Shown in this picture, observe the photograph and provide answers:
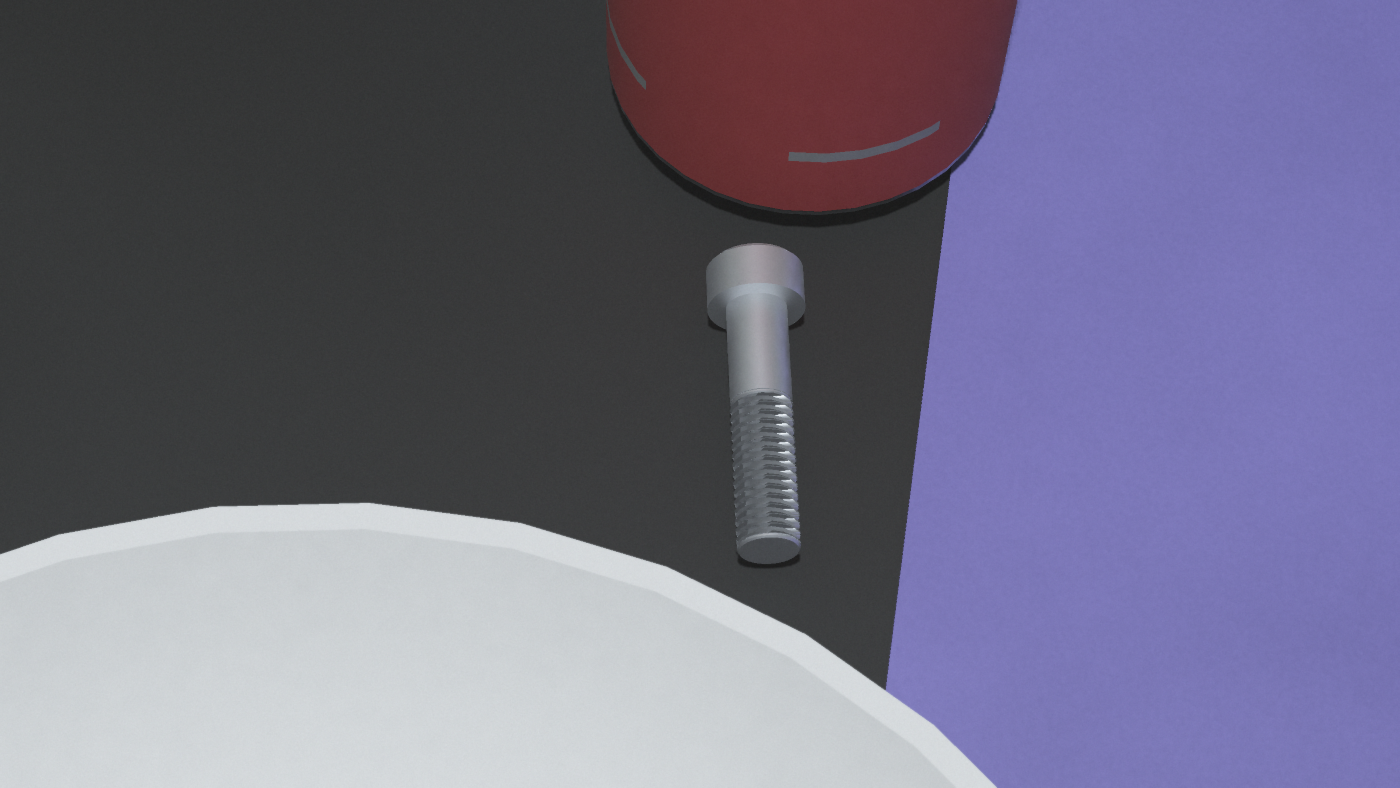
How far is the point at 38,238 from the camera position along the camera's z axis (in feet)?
1.122

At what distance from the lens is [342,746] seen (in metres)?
0.283

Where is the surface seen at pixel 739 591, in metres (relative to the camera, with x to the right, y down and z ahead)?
(0.005, 0.024, 0.320)

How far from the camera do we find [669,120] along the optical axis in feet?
1.098

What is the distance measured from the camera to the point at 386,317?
338mm

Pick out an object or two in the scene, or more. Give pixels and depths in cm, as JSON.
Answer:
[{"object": "bolt", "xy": [760, 391], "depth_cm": 32.2}]

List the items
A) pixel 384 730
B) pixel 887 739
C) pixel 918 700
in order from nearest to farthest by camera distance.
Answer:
pixel 887 739
pixel 384 730
pixel 918 700

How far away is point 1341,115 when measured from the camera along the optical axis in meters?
0.356

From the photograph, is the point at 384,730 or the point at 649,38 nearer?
the point at 384,730

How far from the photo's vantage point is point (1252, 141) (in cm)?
35.3

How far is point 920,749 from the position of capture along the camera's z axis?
0.260 m

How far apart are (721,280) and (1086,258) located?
0.164ft

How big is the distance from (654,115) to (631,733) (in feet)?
0.306

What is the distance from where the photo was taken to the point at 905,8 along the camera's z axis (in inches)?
12.03

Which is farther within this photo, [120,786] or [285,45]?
[285,45]

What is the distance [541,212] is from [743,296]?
3.3 cm

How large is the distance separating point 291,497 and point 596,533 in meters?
0.038

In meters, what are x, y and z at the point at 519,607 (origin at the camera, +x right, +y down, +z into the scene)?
(-0.019, 0.022, 0.273)
